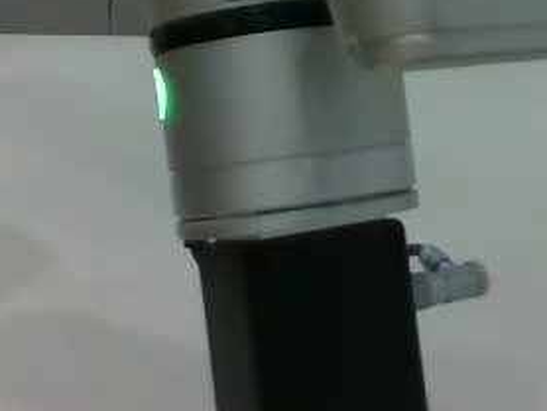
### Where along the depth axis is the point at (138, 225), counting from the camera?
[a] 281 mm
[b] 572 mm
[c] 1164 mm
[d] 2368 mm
b

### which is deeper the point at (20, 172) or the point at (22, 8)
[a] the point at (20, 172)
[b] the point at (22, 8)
b

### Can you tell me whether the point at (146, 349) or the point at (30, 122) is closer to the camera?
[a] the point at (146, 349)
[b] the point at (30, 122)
a

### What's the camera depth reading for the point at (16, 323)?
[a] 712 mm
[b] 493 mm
b

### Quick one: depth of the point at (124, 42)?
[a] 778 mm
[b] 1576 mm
a

